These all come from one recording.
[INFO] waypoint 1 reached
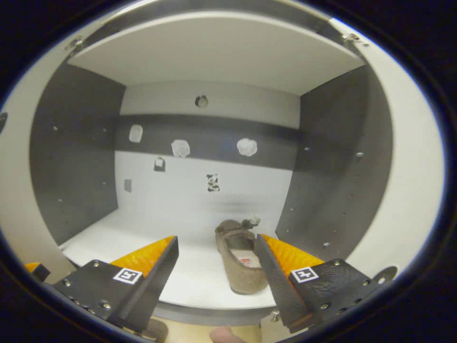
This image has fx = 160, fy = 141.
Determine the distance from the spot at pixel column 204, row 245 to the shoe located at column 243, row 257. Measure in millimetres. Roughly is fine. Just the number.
99

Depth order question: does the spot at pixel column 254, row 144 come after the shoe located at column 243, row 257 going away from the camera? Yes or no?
yes

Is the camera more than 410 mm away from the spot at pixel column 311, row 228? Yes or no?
no

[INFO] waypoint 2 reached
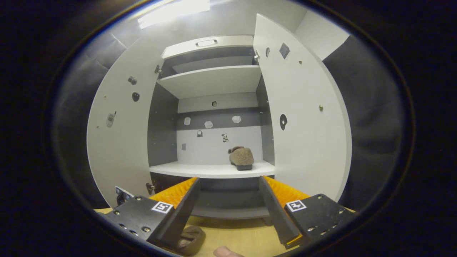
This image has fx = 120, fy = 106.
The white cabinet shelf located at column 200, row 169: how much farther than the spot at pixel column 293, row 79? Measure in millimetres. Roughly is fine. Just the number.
243

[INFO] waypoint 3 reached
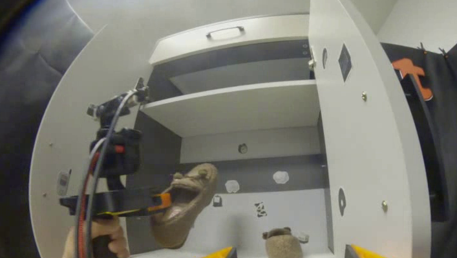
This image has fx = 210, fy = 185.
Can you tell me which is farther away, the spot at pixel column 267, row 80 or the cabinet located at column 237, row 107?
spot at pixel column 267, row 80

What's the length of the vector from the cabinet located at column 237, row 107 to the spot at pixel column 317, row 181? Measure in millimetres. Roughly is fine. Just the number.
348

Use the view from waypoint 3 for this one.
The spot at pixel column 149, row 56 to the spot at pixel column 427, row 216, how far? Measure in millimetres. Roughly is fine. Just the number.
754

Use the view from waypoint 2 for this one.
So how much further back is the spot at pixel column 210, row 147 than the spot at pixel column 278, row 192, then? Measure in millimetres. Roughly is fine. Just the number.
545

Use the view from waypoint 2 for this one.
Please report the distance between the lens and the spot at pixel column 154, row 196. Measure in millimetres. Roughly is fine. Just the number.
76

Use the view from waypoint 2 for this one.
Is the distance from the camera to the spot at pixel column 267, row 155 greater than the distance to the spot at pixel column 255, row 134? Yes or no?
no

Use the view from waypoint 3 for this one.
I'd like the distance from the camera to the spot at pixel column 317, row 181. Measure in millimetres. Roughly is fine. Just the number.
572

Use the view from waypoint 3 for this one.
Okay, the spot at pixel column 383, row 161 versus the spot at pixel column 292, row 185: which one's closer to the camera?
spot at pixel column 383, row 161

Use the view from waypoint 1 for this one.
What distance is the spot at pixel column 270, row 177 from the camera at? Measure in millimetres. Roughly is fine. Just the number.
384

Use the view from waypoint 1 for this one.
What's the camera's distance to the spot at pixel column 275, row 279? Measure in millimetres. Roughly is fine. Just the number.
79

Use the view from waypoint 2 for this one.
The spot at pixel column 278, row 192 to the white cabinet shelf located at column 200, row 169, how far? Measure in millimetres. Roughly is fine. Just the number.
383

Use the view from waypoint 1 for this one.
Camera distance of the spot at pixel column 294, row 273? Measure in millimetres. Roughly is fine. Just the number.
67

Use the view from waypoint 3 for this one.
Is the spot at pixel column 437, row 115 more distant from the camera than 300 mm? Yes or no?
yes

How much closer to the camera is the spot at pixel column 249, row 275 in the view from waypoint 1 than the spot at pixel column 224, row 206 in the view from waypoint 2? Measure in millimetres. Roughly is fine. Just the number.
222

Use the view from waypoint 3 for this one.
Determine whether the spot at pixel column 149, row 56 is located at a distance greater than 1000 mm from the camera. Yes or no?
no

